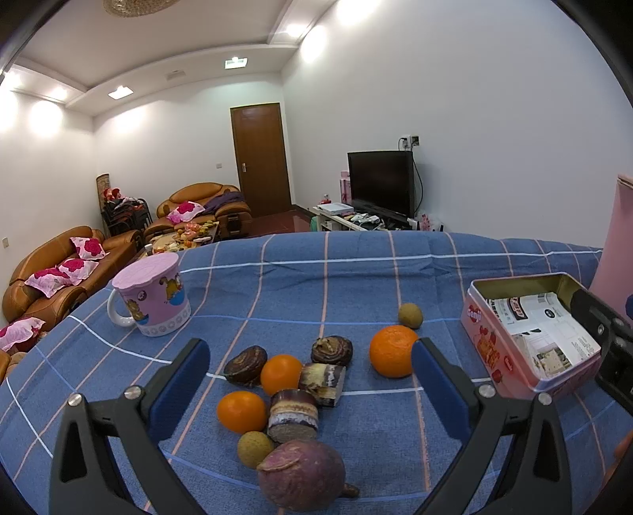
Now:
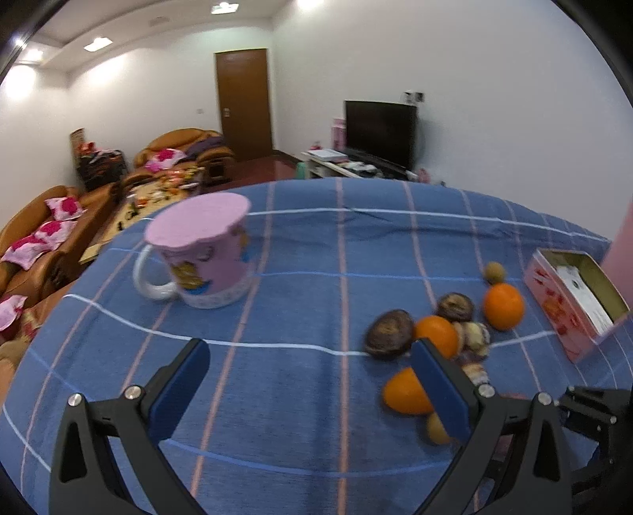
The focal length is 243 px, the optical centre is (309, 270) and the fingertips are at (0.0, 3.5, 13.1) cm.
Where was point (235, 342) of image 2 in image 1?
[154, 358]
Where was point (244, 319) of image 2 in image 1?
[167, 345]
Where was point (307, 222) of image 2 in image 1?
[236, 275]
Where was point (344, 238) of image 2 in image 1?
[261, 288]
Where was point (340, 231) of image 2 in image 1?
[260, 282]
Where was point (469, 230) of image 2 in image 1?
[389, 272]
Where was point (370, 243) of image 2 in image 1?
[282, 292]
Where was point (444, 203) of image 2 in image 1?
[365, 247]
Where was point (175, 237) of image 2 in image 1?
[125, 282]
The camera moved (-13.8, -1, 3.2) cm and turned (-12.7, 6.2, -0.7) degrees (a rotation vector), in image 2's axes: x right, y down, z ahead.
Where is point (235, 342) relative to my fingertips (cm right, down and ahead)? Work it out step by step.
Match in image 1: (154, 358)
Lens distortion: too large to triangulate
Estimated depth ~ 18.4 cm
Right of the camera ~ -6.0 cm
Down from the camera ~ 5.8 cm
From the fingertips = (right, down, depth) - fingertips = (-6.0, 5.8, 18.4) - (0.0, 3.5, 13.1) = (-6.0, 2.3, 5.3) cm
Between the fingers? no
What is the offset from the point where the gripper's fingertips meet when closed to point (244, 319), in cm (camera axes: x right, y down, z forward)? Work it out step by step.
Match in image 1: (167, 345)
Lens distortion: too large to triangulate
Estimated depth ~ 20.5 cm
Right of the camera ~ -5.7 cm
Down from the camera ~ 4.2 cm
From the fingertips = (right, down, depth) - fingertips = (-5.7, 4.2, 20.5) - (0.0, 3.5, 13.1) = (-5.7, 0.7, 7.4) cm
Between the fingers? no
